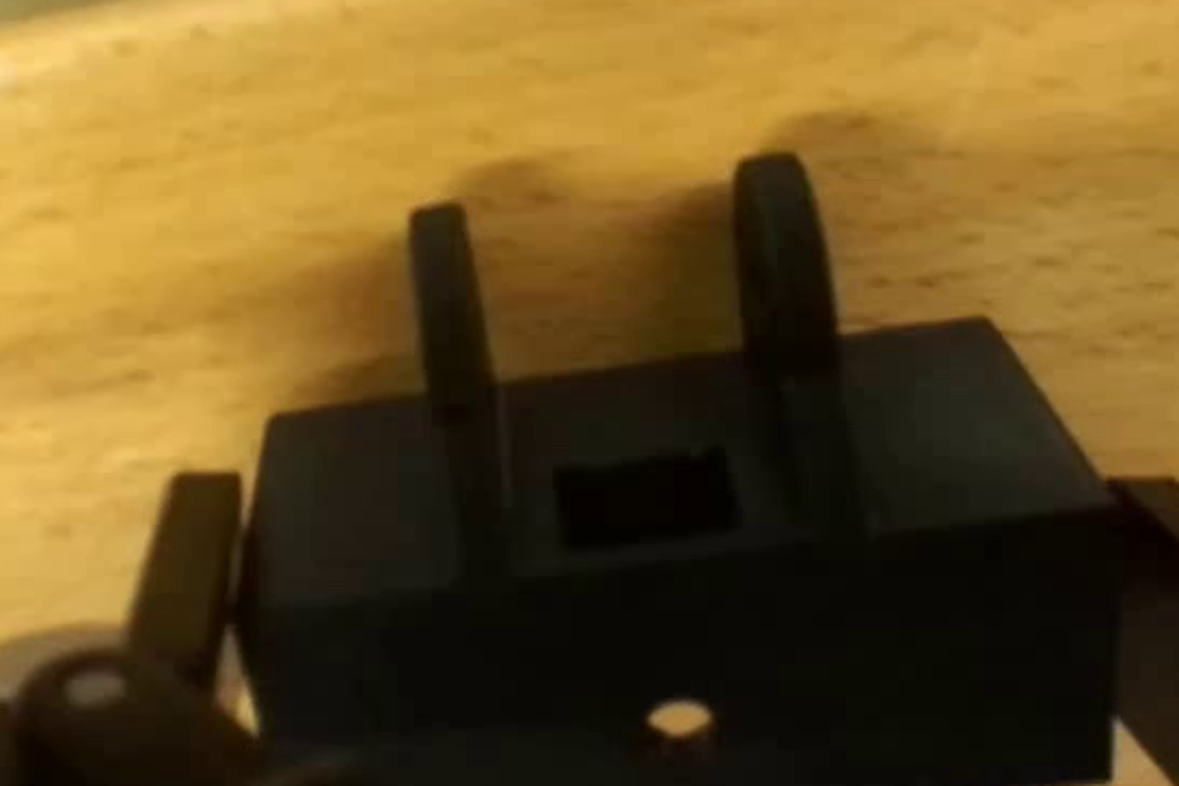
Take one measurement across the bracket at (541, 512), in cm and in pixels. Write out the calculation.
Physical span ≈ 7.3 cm
Edges: (244, 545), (1083, 453)
Apparent span = √((1083 - 244)² + (545 - 453)²) = 844 px
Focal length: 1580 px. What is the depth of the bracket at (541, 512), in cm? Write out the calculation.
Distance from the camera = focal length × physical span / apparent span = 1580 × 7.3 / 844 = 13.7 cm
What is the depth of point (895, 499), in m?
0.133
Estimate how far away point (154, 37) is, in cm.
15.3
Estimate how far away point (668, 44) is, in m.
0.151
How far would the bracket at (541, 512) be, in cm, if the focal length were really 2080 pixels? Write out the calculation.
Distance from the camera = focal length × physical span / apparent span = 2080 × 7.3 / 844 = 18.0 cm
